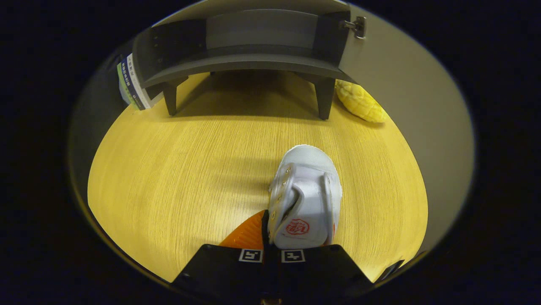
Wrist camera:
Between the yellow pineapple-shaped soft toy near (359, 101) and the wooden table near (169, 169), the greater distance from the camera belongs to the yellow pineapple-shaped soft toy.
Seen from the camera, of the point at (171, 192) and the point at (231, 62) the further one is the point at (171, 192).
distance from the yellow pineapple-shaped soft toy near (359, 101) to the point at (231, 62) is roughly 26 centimeters
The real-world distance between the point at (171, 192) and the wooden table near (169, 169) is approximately 4 centimeters.
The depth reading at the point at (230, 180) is 17 centimeters.
